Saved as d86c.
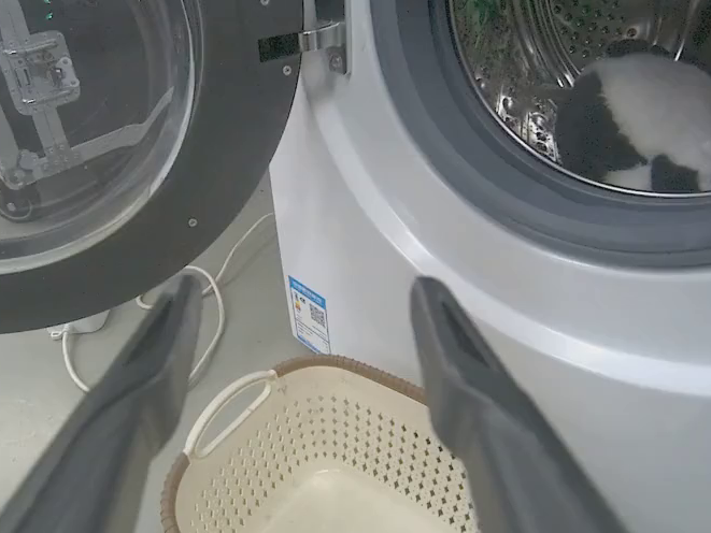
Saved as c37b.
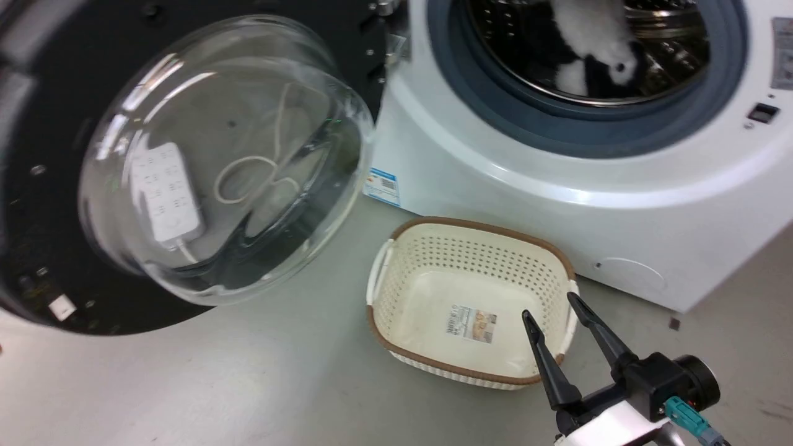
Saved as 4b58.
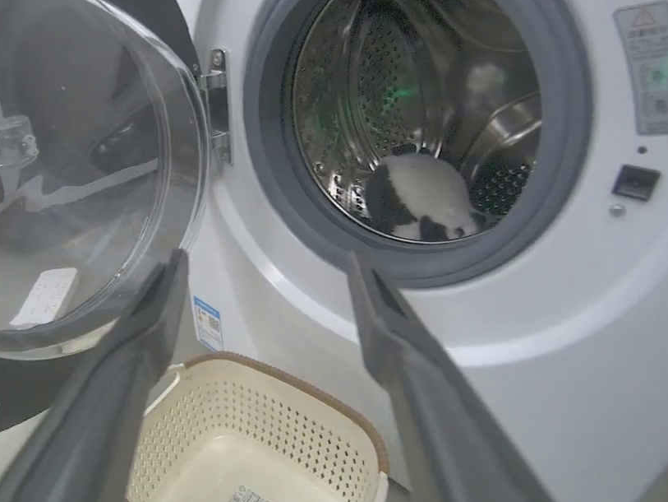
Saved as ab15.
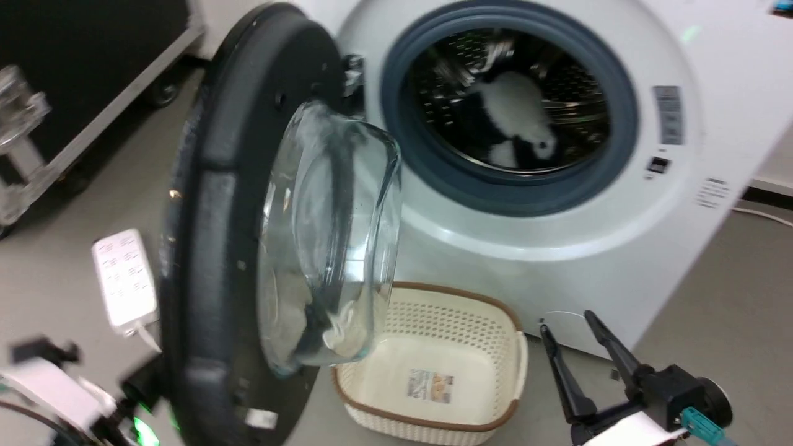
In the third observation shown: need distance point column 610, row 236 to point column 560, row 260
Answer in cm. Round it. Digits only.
4
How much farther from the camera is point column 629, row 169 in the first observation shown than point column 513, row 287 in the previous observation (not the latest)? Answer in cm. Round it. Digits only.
13
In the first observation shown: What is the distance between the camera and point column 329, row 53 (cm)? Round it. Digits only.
45
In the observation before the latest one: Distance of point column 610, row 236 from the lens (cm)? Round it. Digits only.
33
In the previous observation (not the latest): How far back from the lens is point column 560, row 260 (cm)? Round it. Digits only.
36
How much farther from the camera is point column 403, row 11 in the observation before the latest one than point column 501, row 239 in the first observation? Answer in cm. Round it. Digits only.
26
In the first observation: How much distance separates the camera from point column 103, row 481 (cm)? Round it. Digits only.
6
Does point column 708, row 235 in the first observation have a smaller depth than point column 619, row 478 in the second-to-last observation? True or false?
true
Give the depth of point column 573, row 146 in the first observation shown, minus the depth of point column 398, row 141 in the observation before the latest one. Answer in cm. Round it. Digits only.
-22
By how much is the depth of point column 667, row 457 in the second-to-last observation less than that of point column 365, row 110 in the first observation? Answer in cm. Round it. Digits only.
11
